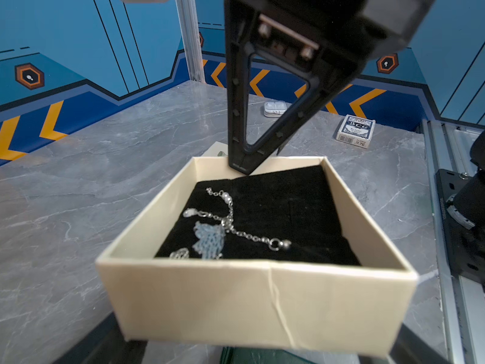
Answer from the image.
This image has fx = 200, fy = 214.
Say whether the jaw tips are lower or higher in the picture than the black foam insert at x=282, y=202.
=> Lower
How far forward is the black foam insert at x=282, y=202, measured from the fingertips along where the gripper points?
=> 3.6 cm
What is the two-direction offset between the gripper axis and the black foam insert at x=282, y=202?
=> Right 1.8 cm, up 2.4 cm
